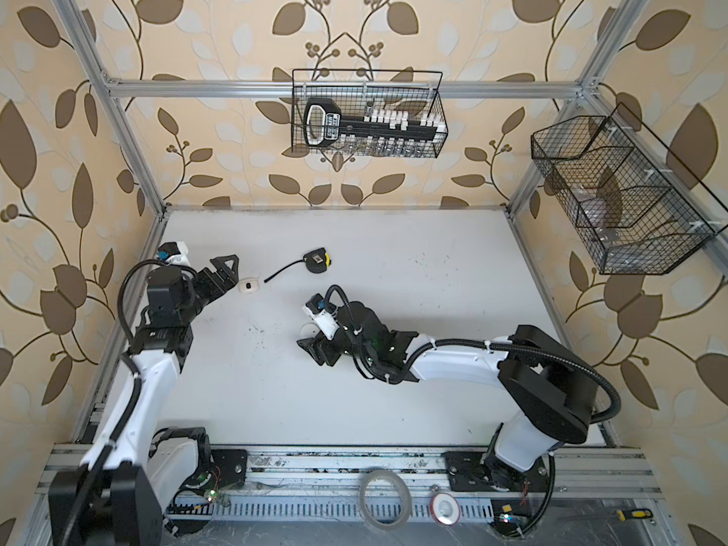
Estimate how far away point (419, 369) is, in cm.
61.2
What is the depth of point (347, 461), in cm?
76.5
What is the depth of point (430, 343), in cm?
58.7
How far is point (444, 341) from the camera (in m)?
0.582
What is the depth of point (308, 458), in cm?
77.3
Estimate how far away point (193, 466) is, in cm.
63.2
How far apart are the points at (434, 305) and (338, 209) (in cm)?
44.7
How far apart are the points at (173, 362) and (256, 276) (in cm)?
51.3
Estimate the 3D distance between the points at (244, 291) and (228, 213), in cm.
32.3
